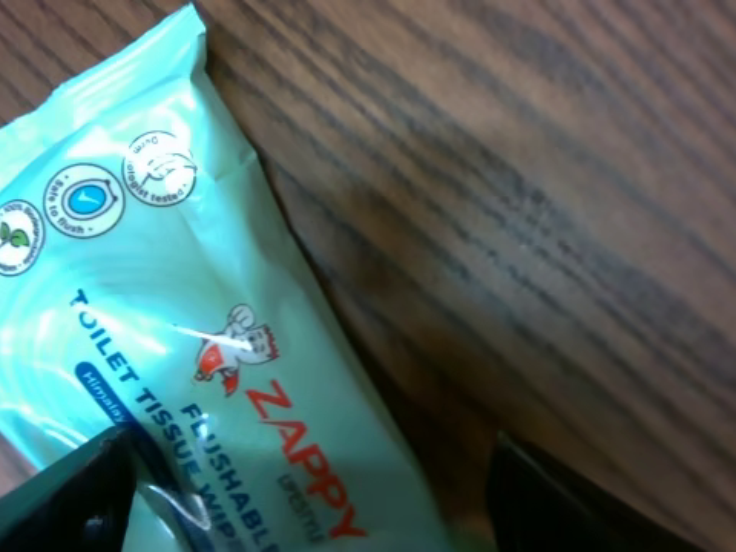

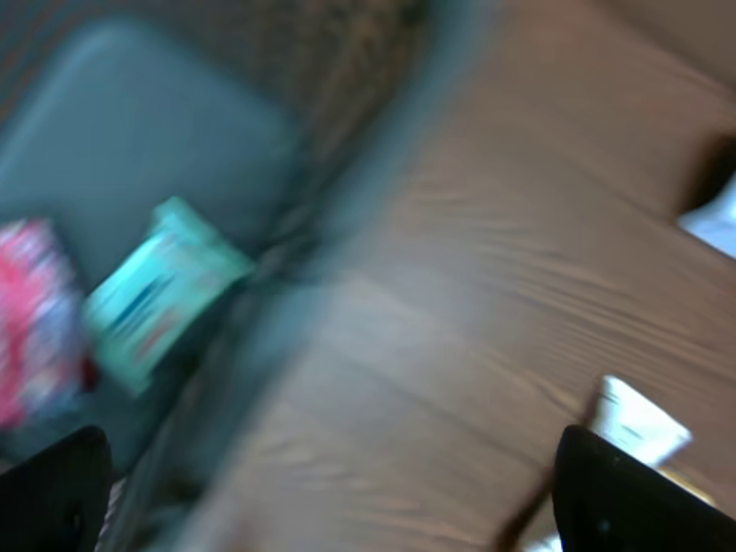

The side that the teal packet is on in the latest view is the left.
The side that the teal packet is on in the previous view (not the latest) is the left.
